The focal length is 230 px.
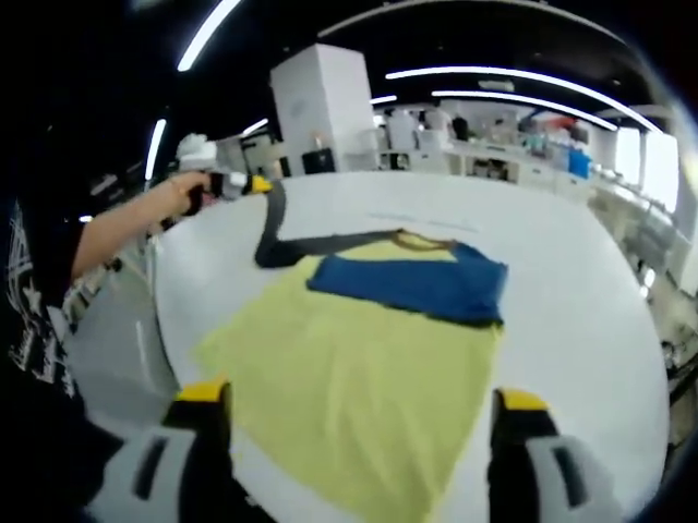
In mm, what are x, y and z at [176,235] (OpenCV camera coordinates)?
(-1011, -248, 974)

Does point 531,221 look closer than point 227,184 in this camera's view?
No

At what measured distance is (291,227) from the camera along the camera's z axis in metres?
0.607

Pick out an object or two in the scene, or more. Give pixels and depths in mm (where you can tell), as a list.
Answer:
- white table (567,283)
- yellow T-shirt (349,371): 227 mm

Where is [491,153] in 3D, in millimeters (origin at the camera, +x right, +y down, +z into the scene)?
(1400, -1325, 1817)

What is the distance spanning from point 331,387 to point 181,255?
0.795 meters

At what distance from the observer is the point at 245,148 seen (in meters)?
4.701

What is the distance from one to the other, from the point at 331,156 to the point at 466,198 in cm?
234.3

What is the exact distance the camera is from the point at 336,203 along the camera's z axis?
0.723 m

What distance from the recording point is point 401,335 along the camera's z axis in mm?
255

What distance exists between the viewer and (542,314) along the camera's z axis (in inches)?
9.03

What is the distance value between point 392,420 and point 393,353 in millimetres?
77

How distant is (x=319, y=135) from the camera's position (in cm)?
248.5

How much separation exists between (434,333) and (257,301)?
275 millimetres

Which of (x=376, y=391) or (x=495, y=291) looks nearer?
(x=376, y=391)

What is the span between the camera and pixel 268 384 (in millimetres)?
227

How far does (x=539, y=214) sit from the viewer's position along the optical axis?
49.0cm
